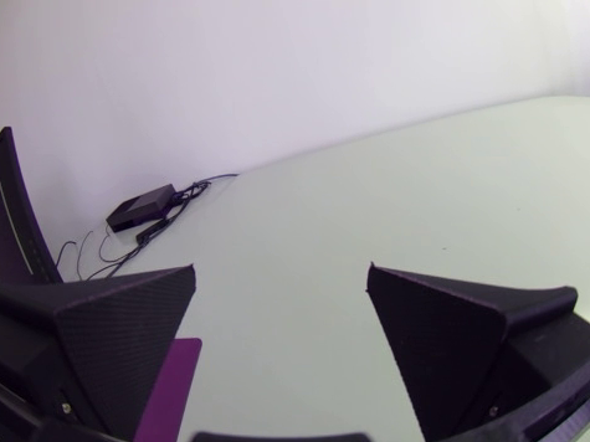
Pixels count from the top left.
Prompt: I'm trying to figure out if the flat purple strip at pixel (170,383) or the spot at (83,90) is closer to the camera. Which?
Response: The flat purple strip at pixel (170,383)

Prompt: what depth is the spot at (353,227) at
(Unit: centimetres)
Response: 43.7 cm

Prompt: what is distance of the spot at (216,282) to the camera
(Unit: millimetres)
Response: 433 mm

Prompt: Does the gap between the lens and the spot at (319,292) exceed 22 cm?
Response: Yes

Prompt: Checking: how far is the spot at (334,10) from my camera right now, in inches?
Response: 21.8 in

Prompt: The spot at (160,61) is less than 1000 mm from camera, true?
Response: Yes

